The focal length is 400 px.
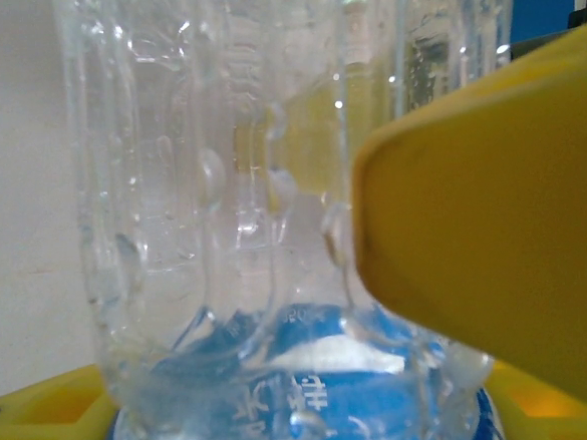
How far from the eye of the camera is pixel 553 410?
7.0 centimetres

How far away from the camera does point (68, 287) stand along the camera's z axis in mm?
186

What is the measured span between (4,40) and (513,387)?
281mm

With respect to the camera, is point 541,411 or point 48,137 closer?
point 541,411

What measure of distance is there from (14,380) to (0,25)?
0.19 metres

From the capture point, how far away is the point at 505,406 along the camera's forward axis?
0.206ft

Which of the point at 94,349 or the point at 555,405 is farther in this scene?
the point at 94,349

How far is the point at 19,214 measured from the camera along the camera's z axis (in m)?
0.19

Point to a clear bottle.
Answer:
(231,198)

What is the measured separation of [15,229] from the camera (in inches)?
7.18

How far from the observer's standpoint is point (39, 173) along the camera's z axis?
20.0 centimetres

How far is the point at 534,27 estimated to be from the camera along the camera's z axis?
0.53m

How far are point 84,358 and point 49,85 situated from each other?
0.503 feet

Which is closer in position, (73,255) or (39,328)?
(39,328)

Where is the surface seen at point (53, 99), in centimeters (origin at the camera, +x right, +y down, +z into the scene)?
(-13.5, -6.8, 22.2)

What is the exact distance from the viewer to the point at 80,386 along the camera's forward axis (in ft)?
0.24

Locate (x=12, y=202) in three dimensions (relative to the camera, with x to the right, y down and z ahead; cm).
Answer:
(-13.2, -0.8, 18.6)
